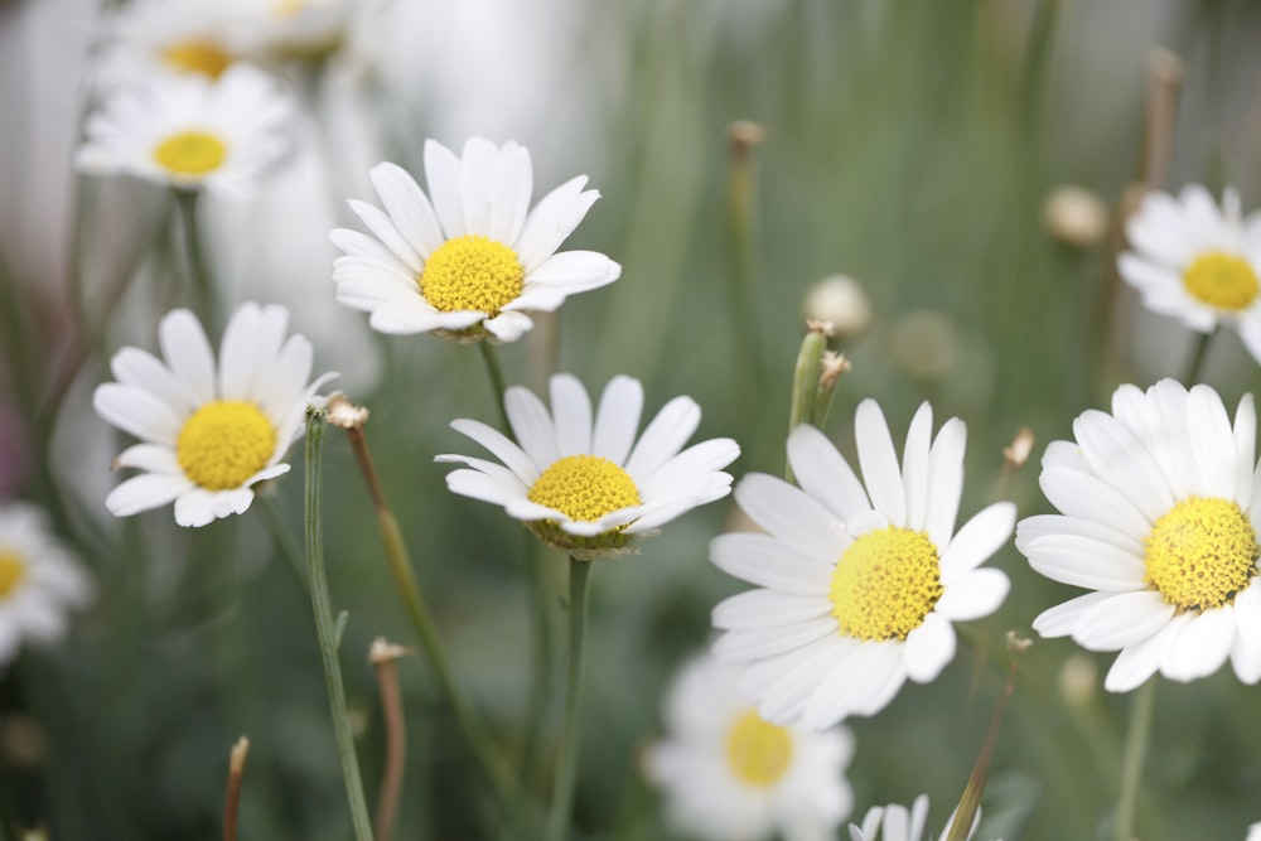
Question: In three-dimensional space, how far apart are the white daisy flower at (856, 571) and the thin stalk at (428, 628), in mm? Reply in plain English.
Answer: Straight-line distance, the white daisy flower at (856, 571) to the thin stalk at (428, 628): 66 mm.

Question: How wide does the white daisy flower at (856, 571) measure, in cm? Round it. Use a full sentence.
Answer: The estimated width of the white daisy flower at (856, 571) is 4 cm.

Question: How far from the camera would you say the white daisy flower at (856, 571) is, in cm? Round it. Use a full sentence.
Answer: The distance between the lens and the white daisy flower at (856, 571) is 22 cm.

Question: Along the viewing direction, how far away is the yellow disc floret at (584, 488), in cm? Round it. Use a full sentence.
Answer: Relative to the camera, the yellow disc floret at (584, 488) sits at a depth of 23 cm.

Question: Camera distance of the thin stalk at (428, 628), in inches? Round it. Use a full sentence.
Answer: The distance from the camera to the thin stalk at (428, 628) is 10 in.

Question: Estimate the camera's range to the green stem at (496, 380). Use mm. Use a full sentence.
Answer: From the lens, the green stem at (496, 380) is about 240 mm away.

